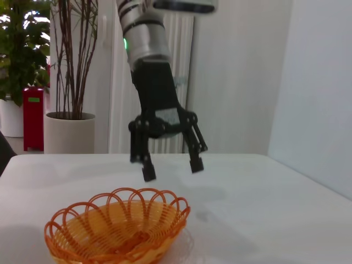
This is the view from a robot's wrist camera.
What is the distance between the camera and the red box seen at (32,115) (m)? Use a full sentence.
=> The range from the camera to the red box seen at (32,115) is 3.142 m.
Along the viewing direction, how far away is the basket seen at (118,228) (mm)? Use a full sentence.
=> The z-distance from the camera to the basket seen at (118,228) is 396 mm.
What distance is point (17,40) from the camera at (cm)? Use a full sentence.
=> Point (17,40) lies at roughly 305.5 cm from the camera.
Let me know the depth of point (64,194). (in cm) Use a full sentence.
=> The camera is separated from point (64,194) by 51.6 cm.
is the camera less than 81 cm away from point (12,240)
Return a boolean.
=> True
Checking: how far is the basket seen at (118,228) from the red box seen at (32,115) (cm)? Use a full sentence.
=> Measured in 3D, the distance from the basket seen at (118,228) to the red box seen at (32,115) is 305.1 cm.
